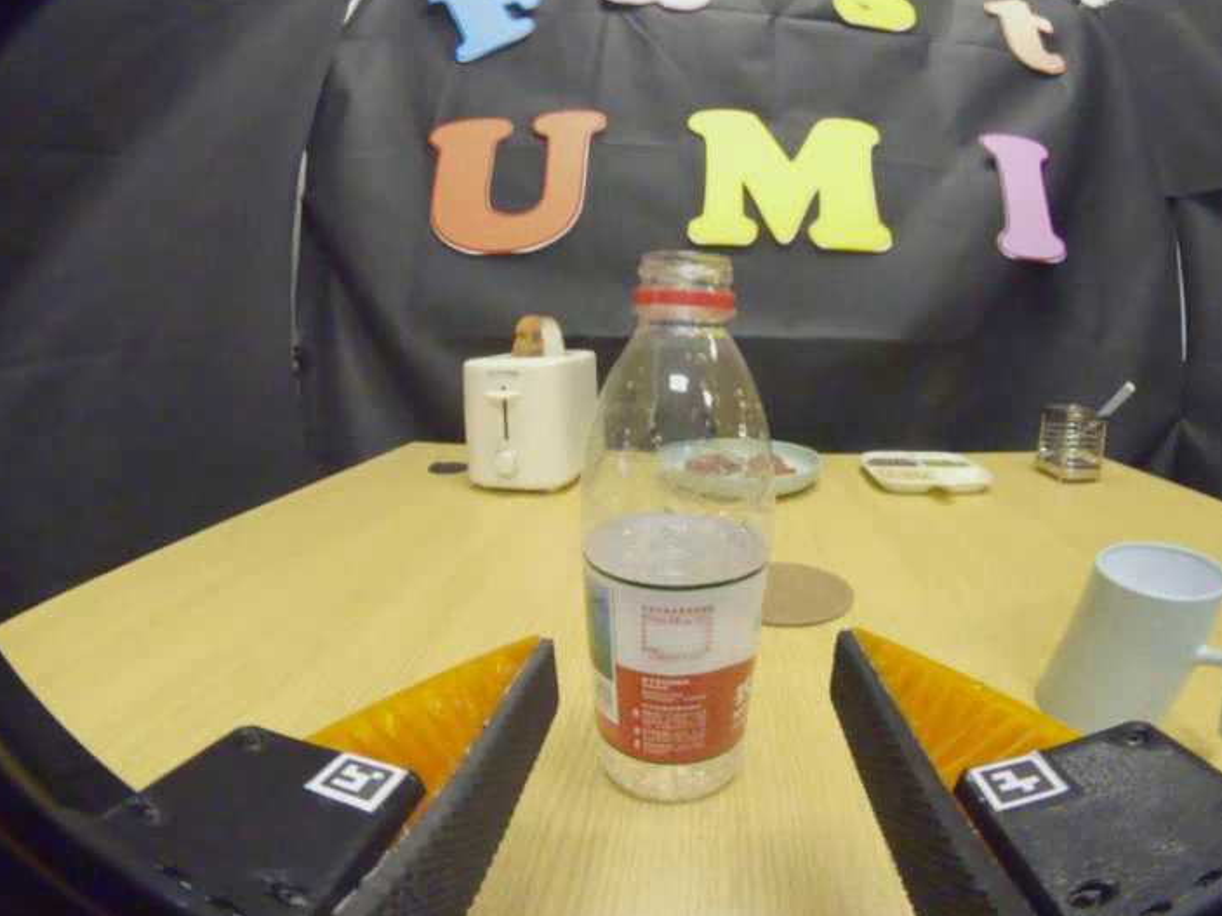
If a photographer sorted just the toaster and the white cup into near and far layers, would the white cup go in the foreground or the background?
Answer:
the foreground
If a banner gradually covered the image from the bottom up, which of the bottle @ (673, 492) or the white cup would be hidden first?
Answer:
the white cup
Is `depth(the toaster) - depth(the bottle @ (673, 492))` negative or positive?
Answer:
positive
If this photo were flipped top-to-bottom, which side of the bottle @ (673, 492) would the white cup be on: right or left?
Answer:
right
Which way would you flick the toaster, left or right from the camera's view, to widen its gap to the white cup?
Answer:
left
After a quarter turn clockwise of the image, which of the white cup or the toaster lies closer to the right edge?
Answer:
the toaster
